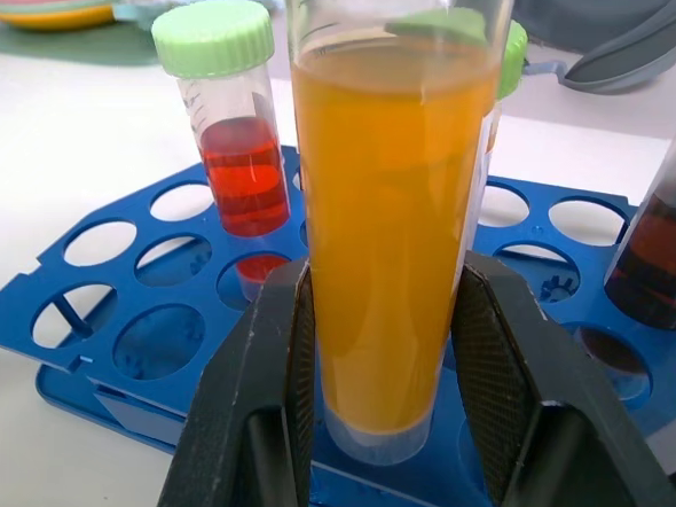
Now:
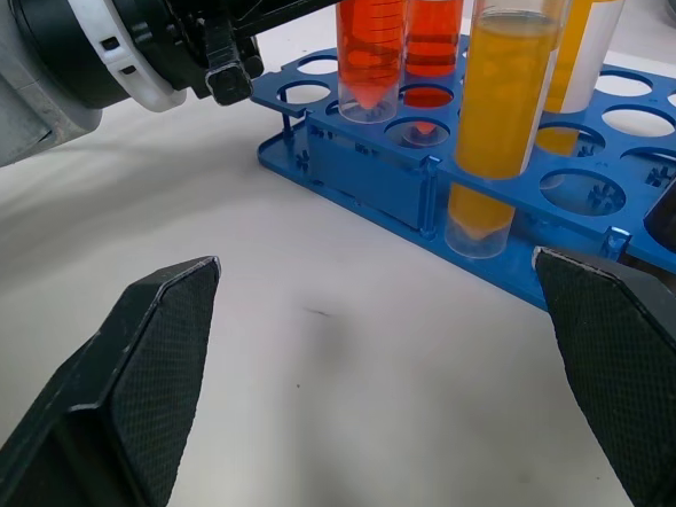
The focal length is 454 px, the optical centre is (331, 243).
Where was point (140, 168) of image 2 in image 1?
out of view
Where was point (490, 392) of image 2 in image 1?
out of view
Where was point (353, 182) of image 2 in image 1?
hidden
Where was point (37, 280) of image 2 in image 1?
out of view
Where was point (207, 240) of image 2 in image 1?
out of view
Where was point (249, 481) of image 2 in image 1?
out of view
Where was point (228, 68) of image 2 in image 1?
out of view
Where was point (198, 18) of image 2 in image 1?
out of view
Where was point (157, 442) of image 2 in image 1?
on the gripper
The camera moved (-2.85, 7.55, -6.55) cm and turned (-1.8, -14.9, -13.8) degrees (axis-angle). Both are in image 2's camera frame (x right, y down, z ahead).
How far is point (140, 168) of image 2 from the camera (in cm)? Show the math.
In image 1: out of view, so can't triangulate
Estimated depth: about 26.8 cm
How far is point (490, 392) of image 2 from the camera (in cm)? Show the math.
In image 1: out of view, so can't triangulate
Estimated depth: about 15.0 cm
